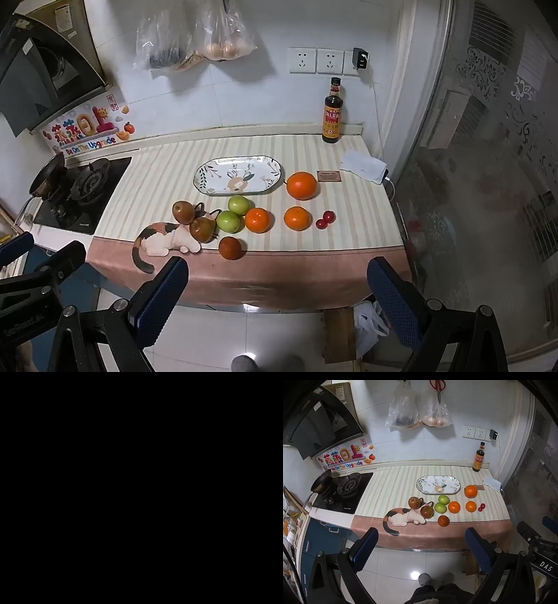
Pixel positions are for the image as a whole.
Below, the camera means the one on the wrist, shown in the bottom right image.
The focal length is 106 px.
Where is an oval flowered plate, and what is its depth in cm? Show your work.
Position in the image: (438, 485)
Endpoints: (415, 484), (460, 485)
Apparent span = √((460 − 415)² + (485 − 484)²) = 45 px
Physical span ≈ 28.2 cm
Distance = focal length × physical span ÷ apparent span = 106 × 28.2 ÷ 45 = 66.4 cm
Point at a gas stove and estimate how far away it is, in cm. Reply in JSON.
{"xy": [343, 492], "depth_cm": 66.9}
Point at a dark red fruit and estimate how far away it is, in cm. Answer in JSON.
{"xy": [443, 520], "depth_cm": 47.0}
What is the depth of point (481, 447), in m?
0.59
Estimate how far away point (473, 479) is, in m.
0.69
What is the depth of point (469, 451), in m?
0.68
